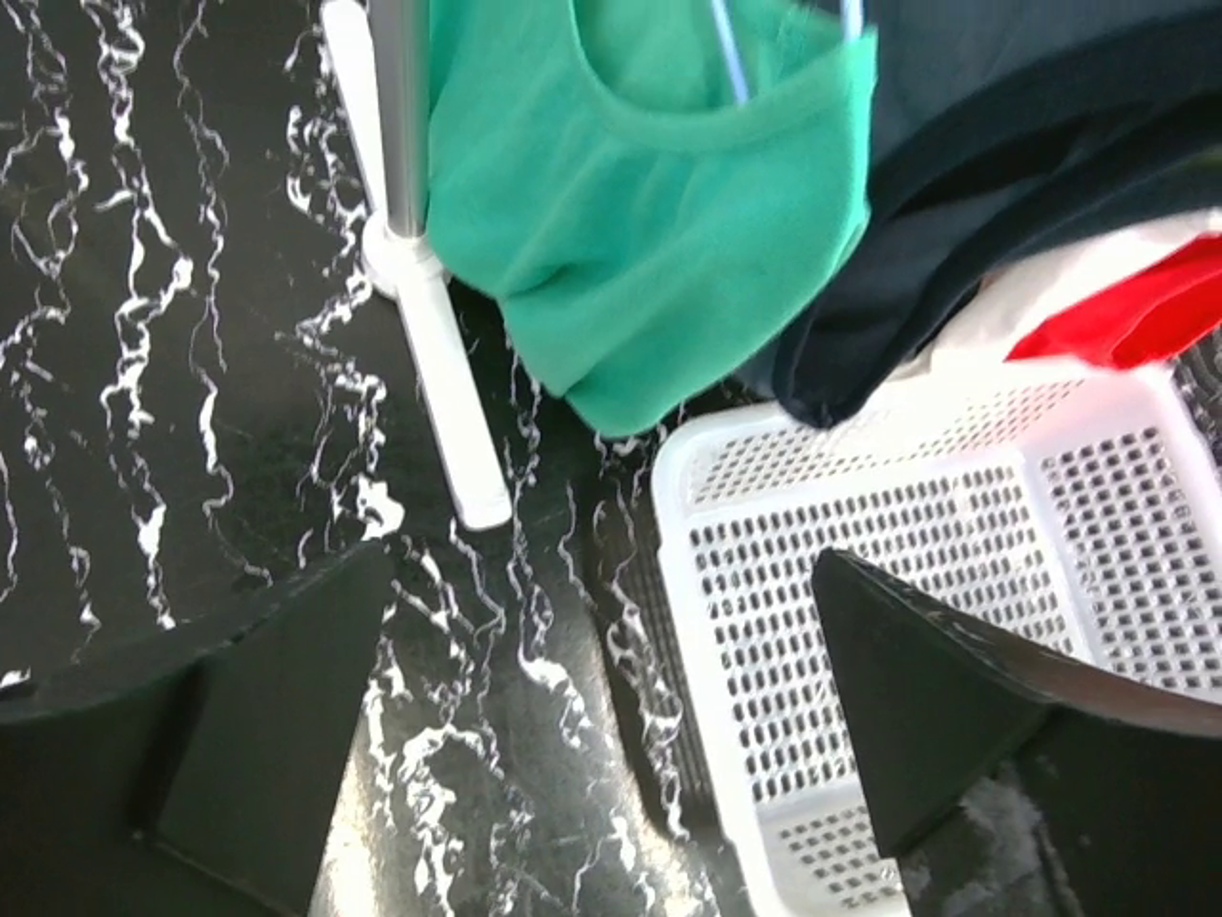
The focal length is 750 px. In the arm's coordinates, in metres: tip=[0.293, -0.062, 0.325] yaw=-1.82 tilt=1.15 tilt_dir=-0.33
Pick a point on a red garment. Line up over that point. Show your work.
Red garment: pixel (1152, 316)
Where the gripper would land: (502, 638)
Offset right in the image ~ 0.314 m
Offset up in the image ~ 0.162 m
Image right, in the arm's axes = (cos(yaw), sin(yaw)) = (cos(-1.82), sin(-1.82)) = (-0.247, -0.969)
Image up, in the arm's axes = (-sin(yaw), cos(yaw)) = (0.969, -0.247)
Move = offset right * image right + offset up * image up = 0.314 * (-0.247, -0.969) + 0.162 * (0.969, -0.247) = (0.079, -0.344) m
Goal = tip + move = (0.293, -0.062) + (0.079, -0.344) = (0.372, -0.406) m
Distance to move = sqrt(0.079**2 + (-0.344)**2) = 0.353 m
Lined up already (within 0.02 m)? 0.353 >= 0.02, so no
